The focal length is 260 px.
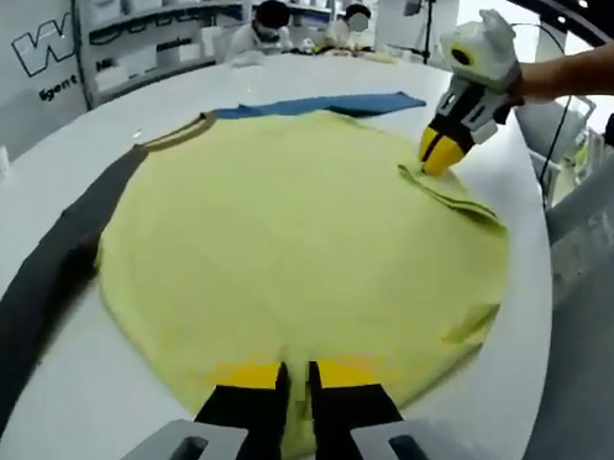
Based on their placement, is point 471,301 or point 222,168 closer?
point 471,301

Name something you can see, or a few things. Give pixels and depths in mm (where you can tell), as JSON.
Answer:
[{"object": "pale yellow garment", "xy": [295, 231], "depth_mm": 185}, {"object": "grey mesh chair", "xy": [610, 317]}, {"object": "blue strip", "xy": [320, 105]}, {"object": "dark grey strip", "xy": [30, 305]}, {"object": "white table", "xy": [87, 380]}]

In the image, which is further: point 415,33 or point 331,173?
point 415,33

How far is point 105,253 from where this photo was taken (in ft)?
0.517

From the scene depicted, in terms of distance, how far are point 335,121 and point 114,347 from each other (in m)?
0.352

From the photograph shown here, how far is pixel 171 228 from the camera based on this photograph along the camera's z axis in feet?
0.599

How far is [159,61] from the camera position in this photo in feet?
5.826

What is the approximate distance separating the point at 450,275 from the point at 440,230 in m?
0.046

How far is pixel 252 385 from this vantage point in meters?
0.080

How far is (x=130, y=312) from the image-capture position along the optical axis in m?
0.128

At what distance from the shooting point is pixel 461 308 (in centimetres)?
14.0

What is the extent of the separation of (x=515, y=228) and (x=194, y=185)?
12.43 inches

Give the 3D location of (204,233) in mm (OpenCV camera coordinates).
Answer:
(-74, 2, 180)

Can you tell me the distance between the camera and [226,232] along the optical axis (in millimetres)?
182

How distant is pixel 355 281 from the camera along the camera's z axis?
0.155 m

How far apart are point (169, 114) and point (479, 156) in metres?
0.533

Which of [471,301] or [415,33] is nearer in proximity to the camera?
[471,301]

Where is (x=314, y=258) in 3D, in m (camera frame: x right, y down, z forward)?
(0.005, 0.018, 0.168)
